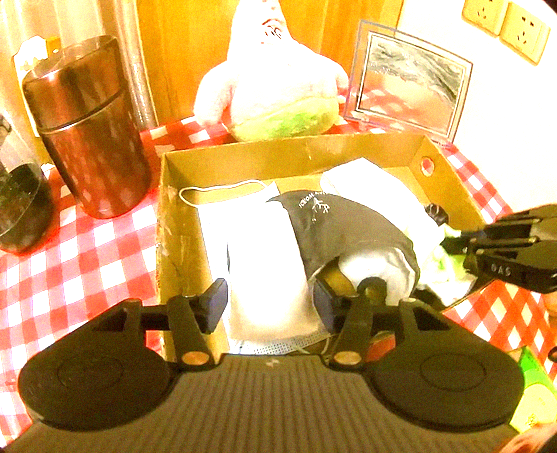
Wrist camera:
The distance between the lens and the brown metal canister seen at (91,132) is 18.9 centimeters.
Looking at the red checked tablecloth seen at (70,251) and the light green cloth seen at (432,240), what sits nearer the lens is the light green cloth.
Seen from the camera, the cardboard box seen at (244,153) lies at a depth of 27.0 centimeters.
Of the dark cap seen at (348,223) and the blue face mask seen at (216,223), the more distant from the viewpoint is the blue face mask.
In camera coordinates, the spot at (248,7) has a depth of 25.4 centimeters.
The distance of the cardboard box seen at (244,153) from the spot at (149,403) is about 25.5 centimeters.
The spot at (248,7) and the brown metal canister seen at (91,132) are 24.9 centimeters apart.
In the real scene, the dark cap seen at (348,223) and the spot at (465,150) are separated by 40.7 centimeters, point to point.
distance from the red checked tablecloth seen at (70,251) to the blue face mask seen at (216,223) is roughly 18.7 centimeters
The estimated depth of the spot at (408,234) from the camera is 21.7 centimeters.
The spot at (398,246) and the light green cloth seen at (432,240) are 6.7 centimeters apart.
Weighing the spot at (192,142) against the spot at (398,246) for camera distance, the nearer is the spot at (398,246).
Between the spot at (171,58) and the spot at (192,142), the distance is 13.3 centimeters.
